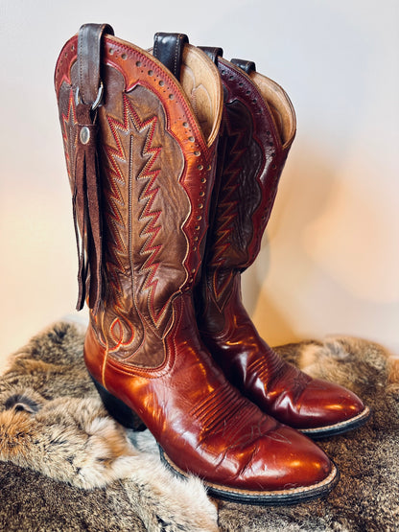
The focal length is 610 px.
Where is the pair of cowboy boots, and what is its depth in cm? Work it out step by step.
Pixel: (189, 262)
Edges: (108, 28), (254, 503)
Apparent size = √((254 - 108)² + (503 - 28)²) = 497 px
Actual size ≈ 39.0 cm
Distance = focal length · actual size / apparent size = 610 · 39.0 / 497 = 47.9 cm
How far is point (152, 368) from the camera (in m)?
0.499
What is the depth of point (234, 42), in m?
0.626
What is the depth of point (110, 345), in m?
0.511
